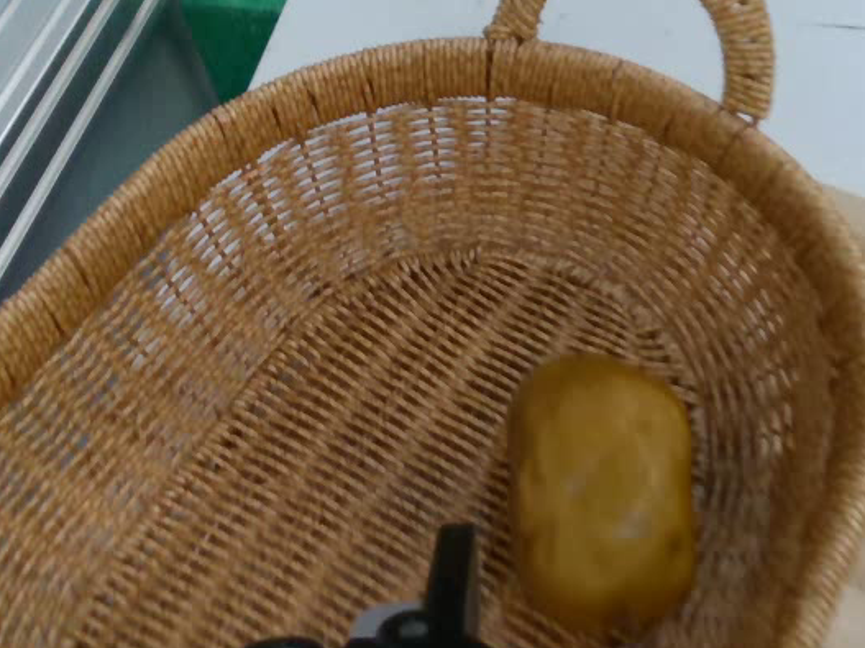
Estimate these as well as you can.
closest between the basket at (230, 414) and the potato at (604, 491): The potato.
the potato at (604, 491) aperture needed: 55 millimetres.
